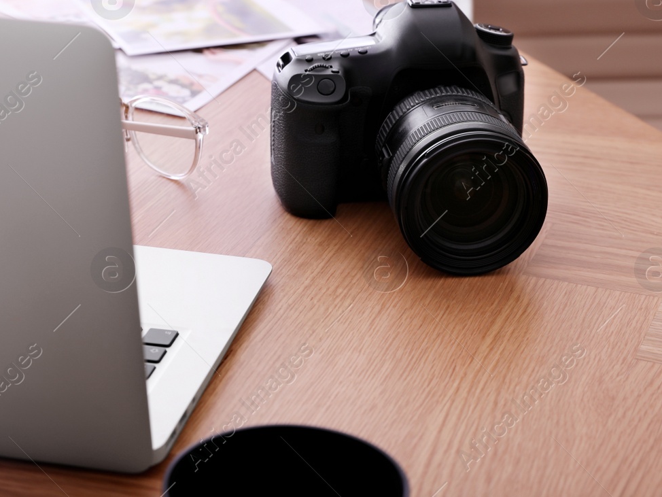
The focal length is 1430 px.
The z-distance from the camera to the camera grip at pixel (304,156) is 86.8 cm.
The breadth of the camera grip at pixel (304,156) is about 4.2 cm.
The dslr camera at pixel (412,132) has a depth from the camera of 83.3 cm.
